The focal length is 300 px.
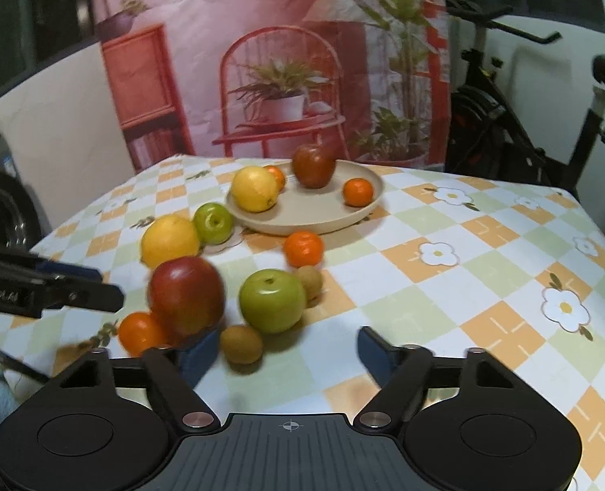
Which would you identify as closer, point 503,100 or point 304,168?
point 304,168

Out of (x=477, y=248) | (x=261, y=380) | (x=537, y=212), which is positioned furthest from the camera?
(x=537, y=212)

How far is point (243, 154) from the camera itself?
95.7 centimetres

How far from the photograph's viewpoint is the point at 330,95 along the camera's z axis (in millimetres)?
937

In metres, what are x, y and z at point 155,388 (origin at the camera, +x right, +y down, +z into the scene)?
(-0.039, 0.037, 0.066)

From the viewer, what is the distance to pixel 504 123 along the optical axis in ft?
3.05

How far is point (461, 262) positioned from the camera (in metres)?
0.26

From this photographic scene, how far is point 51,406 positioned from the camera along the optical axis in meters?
0.04

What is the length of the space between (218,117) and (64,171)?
0.77 meters

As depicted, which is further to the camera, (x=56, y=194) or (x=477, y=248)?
(x=56, y=194)

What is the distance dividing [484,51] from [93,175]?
173.2cm

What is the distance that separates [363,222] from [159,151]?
781 millimetres

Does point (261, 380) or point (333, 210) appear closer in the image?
point (261, 380)

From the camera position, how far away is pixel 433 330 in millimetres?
197

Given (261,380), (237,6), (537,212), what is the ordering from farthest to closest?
(237,6), (537,212), (261,380)

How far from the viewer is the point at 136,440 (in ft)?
0.14

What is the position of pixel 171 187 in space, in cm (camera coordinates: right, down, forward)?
(-23.3, -10.6, 49.8)

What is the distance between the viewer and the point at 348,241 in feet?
0.99

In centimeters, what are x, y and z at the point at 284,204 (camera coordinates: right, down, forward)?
(-2.3, -5.2, 37.6)

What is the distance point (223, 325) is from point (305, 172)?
9.10 inches

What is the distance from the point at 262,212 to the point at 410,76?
97.9 cm

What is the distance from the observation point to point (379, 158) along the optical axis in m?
1.12

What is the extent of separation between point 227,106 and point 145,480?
0.97 metres
